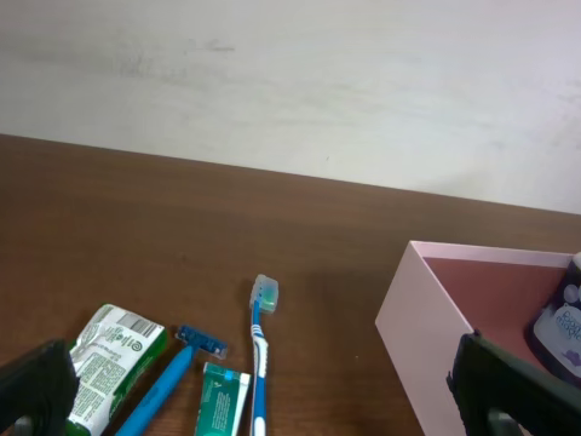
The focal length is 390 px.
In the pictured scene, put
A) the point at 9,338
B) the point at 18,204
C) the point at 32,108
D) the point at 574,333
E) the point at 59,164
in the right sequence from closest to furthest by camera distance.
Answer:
the point at 9,338 → the point at 574,333 → the point at 18,204 → the point at 59,164 → the point at 32,108

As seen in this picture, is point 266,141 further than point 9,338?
Yes

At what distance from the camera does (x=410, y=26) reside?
54.1 centimetres

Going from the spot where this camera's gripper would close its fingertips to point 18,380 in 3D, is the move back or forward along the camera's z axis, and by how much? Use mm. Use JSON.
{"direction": "back", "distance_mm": 24}

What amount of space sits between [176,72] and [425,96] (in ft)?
1.20

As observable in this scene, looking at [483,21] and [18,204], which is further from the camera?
[483,21]

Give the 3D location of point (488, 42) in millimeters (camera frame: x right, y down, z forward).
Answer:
(275, -244, 561)

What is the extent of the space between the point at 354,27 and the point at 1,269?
1.641ft

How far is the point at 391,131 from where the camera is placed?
61.7 centimetres

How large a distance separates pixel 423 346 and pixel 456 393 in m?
0.20

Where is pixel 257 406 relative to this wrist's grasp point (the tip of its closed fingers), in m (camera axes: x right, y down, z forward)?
(-0.016, 0.091, 0.163)

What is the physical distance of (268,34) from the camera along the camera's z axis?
0.53 meters

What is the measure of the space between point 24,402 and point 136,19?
0.55 meters

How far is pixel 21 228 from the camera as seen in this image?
0.38 meters

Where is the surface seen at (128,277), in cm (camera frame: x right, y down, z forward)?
(-14.9, 5.5, 35.3)

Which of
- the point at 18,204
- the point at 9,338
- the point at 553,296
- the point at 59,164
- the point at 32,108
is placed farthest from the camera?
the point at 32,108

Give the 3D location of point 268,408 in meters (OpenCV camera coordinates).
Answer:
(-0.016, 0.132, 0.271)

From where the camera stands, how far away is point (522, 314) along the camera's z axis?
1.272 feet

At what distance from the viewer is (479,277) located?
0.34m

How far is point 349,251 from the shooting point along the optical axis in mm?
468

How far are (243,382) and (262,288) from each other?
98 mm

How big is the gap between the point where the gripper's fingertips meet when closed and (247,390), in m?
0.20

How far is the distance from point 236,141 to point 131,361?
417 millimetres

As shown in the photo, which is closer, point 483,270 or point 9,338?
point 9,338

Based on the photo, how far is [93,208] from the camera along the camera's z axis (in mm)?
438

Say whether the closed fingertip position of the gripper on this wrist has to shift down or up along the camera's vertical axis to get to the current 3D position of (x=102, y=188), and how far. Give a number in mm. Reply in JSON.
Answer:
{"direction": "up", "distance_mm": 71}

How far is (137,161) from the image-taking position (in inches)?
22.37
